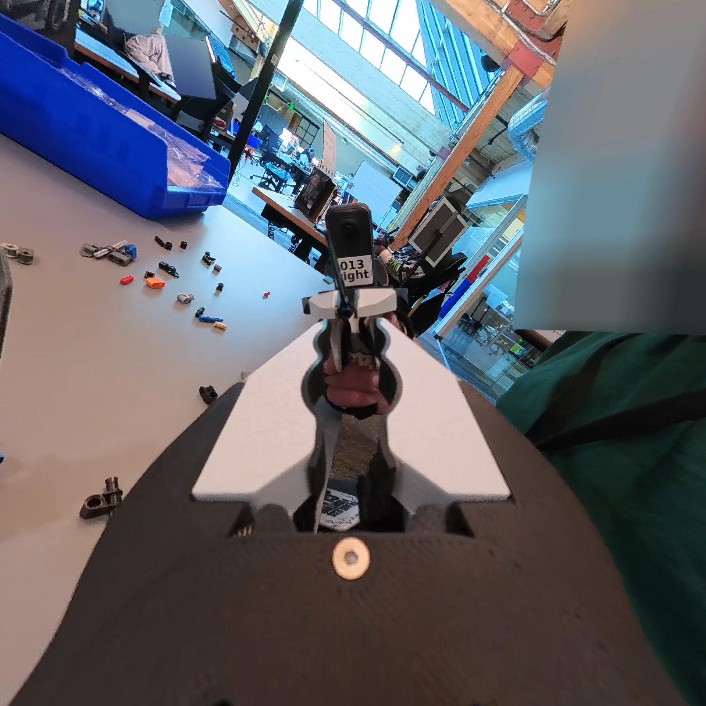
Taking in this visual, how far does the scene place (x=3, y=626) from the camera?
0.102m

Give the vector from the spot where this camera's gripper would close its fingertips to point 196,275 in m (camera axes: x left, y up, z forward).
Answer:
(0.192, 0.080, 0.213)

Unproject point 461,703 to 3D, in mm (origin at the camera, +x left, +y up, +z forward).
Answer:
(-13, -43, 36)

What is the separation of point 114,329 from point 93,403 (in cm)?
7.7

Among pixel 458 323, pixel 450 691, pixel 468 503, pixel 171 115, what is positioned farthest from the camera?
pixel 458 323

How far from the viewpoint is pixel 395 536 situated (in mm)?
52

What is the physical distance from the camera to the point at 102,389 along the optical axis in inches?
7.35

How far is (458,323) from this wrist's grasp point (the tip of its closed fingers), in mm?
4935

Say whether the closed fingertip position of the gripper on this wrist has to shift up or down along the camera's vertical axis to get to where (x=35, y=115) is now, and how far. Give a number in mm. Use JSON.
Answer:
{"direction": "up", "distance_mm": 259}

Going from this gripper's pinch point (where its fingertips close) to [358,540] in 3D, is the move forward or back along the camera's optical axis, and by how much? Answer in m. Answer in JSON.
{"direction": "back", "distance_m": 0.100}

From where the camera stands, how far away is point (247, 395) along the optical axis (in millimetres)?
89

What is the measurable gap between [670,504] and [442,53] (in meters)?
6.241

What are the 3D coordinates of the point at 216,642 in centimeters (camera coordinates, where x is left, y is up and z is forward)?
(1.9, -4.0, 4.1)

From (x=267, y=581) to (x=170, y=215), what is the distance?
0.549 metres

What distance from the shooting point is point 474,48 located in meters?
3.739

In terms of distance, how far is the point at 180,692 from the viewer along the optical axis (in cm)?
3.7

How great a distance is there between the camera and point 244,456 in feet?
0.231

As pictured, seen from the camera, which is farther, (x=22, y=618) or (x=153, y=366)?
(x=153, y=366)

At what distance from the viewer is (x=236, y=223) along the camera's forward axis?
633mm

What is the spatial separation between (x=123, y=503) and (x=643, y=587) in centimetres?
20.0

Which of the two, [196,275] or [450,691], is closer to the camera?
[450,691]

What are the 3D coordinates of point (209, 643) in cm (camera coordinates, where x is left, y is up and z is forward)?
(2.0, -4.0, 4.1)

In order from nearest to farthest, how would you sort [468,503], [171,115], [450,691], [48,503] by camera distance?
[450,691] → [468,503] → [48,503] → [171,115]

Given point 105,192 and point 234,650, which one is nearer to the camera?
point 234,650

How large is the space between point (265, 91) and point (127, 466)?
167.5cm

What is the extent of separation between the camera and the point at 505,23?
302.5 centimetres

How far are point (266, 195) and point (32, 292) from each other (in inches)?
62.89
